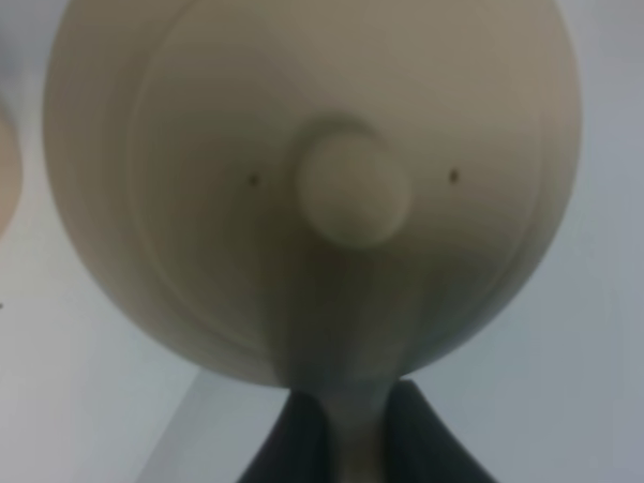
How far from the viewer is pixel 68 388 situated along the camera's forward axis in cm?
33.5

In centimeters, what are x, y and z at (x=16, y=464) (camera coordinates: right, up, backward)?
(-16.1, -11.8, -34.3)

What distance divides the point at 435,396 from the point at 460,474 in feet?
1.160

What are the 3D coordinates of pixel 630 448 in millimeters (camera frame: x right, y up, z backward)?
(175, -117, -368)

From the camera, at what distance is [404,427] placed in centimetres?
9.6

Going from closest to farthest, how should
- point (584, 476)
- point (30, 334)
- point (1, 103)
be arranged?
point (1, 103) < point (30, 334) < point (584, 476)

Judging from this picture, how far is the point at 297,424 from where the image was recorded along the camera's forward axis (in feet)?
0.323

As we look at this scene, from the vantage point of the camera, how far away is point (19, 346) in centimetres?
27.9

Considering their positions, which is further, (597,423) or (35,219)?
(597,423)

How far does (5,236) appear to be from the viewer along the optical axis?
0.765 feet

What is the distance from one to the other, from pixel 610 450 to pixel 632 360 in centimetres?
6.6

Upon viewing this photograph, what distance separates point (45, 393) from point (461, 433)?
0.833 feet

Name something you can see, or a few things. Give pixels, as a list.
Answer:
- brown teapot [196,149]

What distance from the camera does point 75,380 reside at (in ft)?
1.102

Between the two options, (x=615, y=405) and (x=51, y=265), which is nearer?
(x=51, y=265)

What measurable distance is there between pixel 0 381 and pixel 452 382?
0.263m

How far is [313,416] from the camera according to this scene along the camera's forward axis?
3.99 inches

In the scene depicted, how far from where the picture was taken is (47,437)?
1.141 ft
